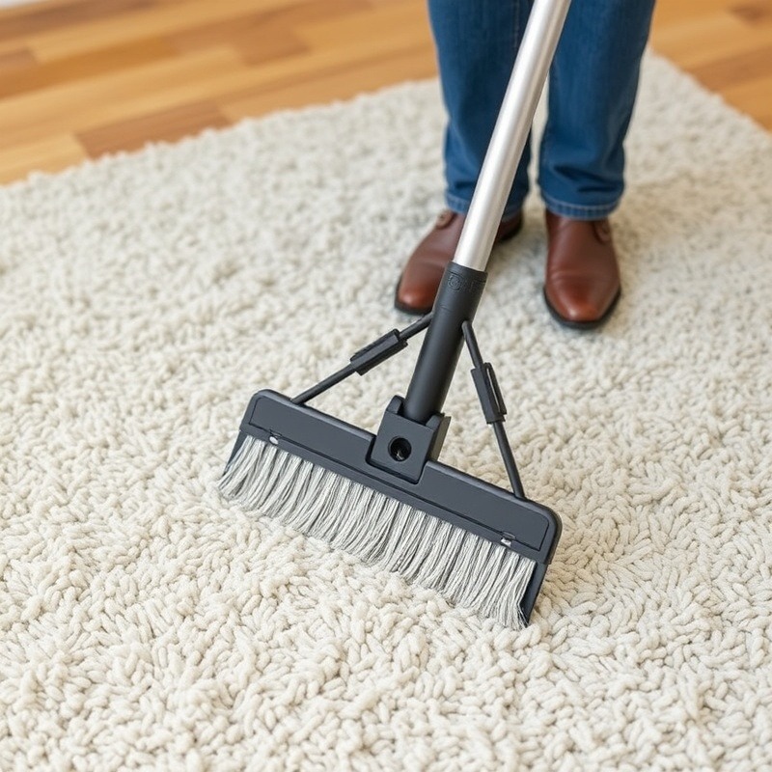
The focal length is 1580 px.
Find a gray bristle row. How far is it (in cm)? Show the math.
Pixel: (379, 530)
Opposite edges: (232, 463), (524, 593)
Size in the image = √((524 − 232)² + (593 − 463)²) = 320 px
Real size ≈ 35.0 cm
Depth = focal length × real size / size in the image = 1580 × 35.0 / 320 = 172.8 cm
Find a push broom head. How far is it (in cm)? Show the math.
Pixel: (394, 504)
Opposite edges: (240, 434), (541, 573)
Size in the image = √((541 − 240)² + (573 − 434)²) = 332 px
Real size ≈ 35.8 cm
Depth = focal length × real size / size in the image = 1580 × 35.8 / 332 = 170.4 cm
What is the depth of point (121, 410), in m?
1.93
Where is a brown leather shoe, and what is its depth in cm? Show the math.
Pixel: (437, 261)
Opposite edges: (394, 302), (518, 211)
Size in the image = √((518 − 394)² + (302 − 211)²) = 154 px
Real size ≈ 20.4 cm
Depth = focal length × real size / size in the image = 1580 × 20.4 / 154 = 209.3 cm
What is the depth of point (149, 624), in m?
1.70
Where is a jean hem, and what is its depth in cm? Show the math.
Pixel: (579, 208)
Opposite edges: (544, 205), (612, 211)
Size in the image = √((612 − 544)² + (211 − 205)²) = 68 px
Real size ≈ 9.0 cm
Depth = focal length × real size / size in the image = 1580 × 9.0 / 68 = 209.1 cm
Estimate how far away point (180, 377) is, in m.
1.99
